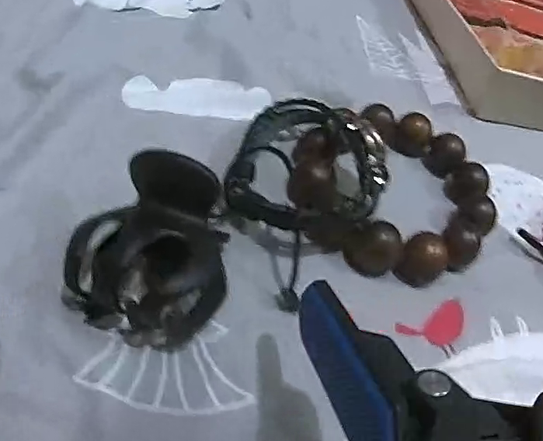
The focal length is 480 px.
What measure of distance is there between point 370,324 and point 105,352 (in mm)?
88

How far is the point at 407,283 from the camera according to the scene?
176mm

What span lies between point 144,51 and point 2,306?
0.530 feet

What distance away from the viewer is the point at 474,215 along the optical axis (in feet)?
0.618

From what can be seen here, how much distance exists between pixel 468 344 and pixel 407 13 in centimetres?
26.6

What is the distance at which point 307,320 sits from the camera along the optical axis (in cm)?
12.1

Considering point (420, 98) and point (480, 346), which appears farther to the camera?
point (420, 98)

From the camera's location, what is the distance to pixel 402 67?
0.915 feet

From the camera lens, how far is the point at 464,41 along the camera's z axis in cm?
26.4

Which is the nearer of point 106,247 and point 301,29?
point 106,247

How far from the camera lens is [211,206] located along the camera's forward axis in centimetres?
14.3

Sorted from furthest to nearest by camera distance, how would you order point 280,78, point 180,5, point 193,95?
point 180,5
point 280,78
point 193,95

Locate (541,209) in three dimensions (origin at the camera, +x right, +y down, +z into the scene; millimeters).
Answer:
(140, -1, 216)

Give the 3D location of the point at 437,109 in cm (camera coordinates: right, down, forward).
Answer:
(9.6, -5.8, 25.5)

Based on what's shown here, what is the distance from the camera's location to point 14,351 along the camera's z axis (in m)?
0.128

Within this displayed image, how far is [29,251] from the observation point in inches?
6.01

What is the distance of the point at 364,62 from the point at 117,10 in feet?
0.512

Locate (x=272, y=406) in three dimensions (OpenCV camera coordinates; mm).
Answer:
(3, 56, 137)

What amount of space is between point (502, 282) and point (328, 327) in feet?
0.376

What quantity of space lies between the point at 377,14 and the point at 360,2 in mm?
19

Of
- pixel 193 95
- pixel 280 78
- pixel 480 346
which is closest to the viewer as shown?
pixel 480 346

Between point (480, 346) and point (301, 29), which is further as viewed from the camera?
point (301, 29)

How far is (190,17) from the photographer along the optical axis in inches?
10.72
